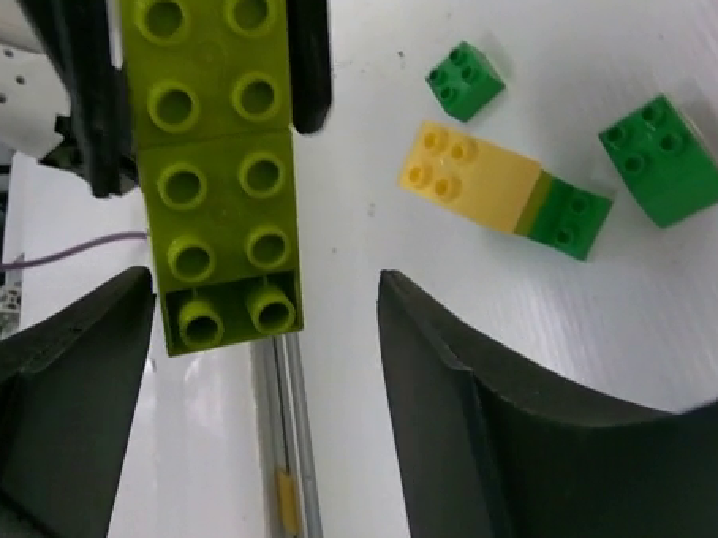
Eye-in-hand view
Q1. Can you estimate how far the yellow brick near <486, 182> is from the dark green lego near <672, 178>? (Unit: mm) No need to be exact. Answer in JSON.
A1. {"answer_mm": 82}

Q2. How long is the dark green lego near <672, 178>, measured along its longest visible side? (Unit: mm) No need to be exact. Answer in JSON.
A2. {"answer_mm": 49}

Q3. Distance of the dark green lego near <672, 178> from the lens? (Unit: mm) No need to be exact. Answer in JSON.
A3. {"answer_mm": 257}

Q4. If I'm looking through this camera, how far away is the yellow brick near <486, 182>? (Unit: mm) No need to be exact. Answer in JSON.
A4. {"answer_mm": 249}

